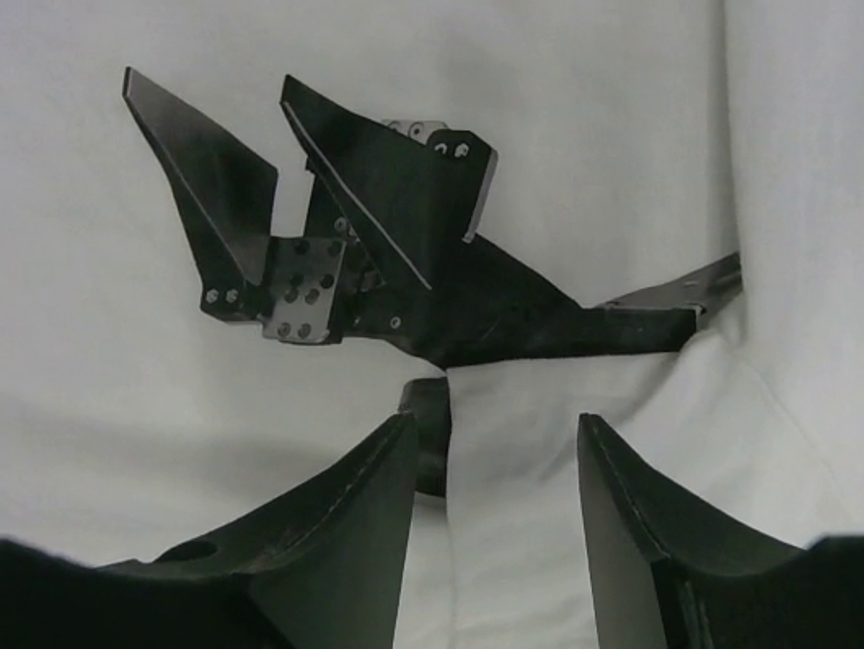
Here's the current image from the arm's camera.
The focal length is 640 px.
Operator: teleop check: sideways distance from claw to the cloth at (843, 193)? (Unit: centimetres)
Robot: Right: 8.6 centimetres.
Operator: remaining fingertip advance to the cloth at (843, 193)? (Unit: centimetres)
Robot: 4.8 centimetres.
